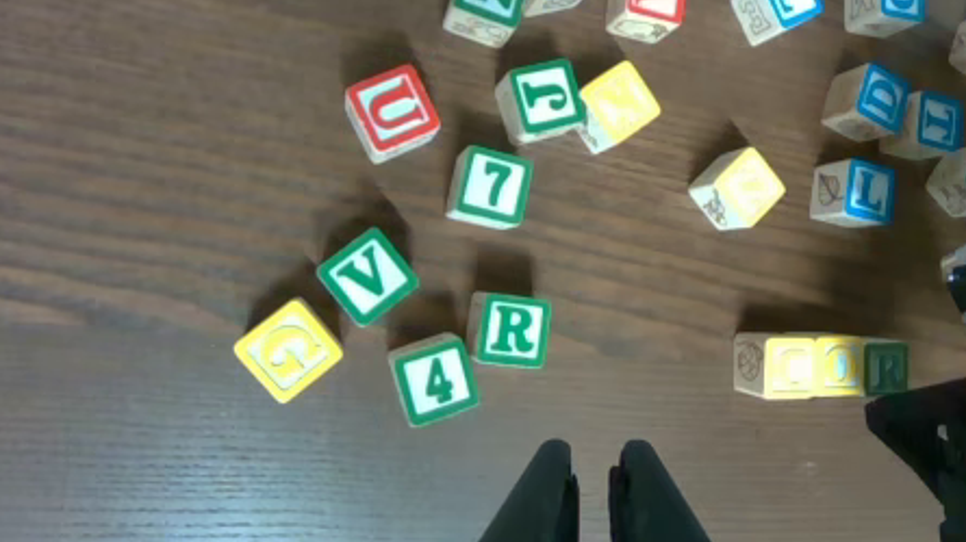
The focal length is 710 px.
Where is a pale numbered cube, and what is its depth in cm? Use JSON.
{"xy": [739, 187], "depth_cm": 35.0}
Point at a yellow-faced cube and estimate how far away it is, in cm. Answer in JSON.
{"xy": [621, 107], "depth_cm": 33.0}
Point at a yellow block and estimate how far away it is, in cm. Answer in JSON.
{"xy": [289, 350], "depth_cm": 27.6}
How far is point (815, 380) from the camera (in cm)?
35.6
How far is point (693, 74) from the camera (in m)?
0.378
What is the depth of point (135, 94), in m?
0.290
